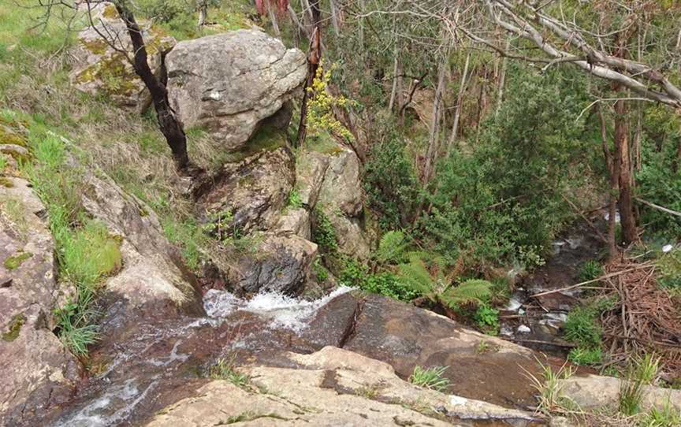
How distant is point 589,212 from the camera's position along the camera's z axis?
10.9 metres

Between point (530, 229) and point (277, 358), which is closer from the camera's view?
point (277, 358)

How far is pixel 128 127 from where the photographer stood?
290 inches

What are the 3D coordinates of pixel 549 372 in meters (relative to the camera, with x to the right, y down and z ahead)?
(1.73, 1.31, 3.79)

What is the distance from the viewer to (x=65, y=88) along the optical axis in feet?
24.7

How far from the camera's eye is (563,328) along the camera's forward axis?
7629 mm

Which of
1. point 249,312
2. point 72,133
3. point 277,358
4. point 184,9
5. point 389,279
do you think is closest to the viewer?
point 277,358

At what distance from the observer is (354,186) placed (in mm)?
9406

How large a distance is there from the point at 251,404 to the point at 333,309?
2651 mm

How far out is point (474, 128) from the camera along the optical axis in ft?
38.9

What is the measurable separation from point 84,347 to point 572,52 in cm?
863

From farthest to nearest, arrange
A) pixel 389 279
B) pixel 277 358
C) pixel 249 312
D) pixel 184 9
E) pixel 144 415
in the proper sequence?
1. pixel 184 9
2. pixel 389 279
3. pixel 249 312
4. pixel 277 358
5. pixel 144 415

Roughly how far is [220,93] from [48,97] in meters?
2.74

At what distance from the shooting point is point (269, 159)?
7656mm

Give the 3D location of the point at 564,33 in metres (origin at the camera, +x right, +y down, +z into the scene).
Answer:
(2.53, -2.03, 5.18)

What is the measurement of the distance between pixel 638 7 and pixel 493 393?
4.58m

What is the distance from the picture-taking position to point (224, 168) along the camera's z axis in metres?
7.27

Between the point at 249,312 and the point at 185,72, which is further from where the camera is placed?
the point at 185,72

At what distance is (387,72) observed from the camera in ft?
36.3

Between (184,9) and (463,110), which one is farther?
(463,110)

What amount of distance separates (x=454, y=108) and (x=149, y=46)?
7.50 meters

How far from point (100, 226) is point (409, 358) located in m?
3.43

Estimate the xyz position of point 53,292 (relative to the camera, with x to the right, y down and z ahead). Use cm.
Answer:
(-237, 65, 378)
